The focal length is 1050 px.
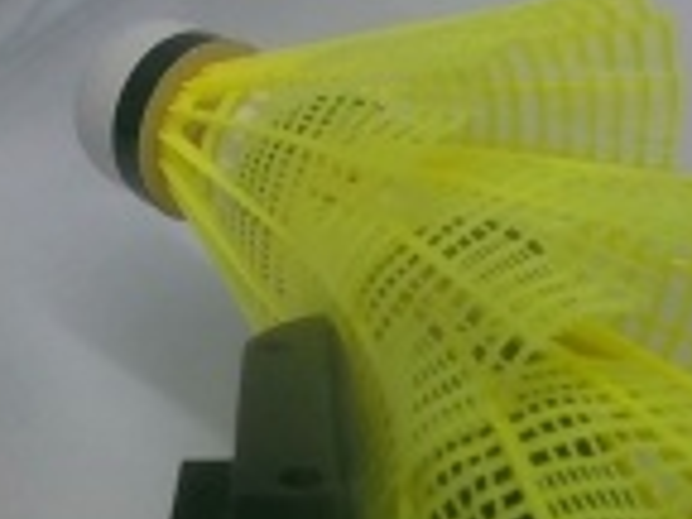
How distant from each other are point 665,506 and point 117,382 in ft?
0.388

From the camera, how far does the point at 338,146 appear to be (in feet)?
0.386

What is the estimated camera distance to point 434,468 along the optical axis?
3.25 inches

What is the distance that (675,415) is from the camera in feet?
0.265

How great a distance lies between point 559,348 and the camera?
0.288 feet

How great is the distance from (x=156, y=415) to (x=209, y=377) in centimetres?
1.1

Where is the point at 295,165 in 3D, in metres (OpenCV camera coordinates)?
(-0.006, -0.010, 0.120)

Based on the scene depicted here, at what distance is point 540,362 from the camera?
8.6cm

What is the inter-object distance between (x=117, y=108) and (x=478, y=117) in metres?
0.058

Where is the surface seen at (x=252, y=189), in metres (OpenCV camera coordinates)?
(-0.011, -0.008, 0.123)

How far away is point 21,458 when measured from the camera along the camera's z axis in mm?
165

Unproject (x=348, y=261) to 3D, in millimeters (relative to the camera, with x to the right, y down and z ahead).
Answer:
(0, 0, 102)

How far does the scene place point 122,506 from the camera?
0.159 m

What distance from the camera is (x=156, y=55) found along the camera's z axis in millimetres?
155

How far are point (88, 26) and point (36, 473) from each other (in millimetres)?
116

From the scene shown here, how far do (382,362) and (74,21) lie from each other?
17.5 cm

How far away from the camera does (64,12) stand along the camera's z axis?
0.244 m
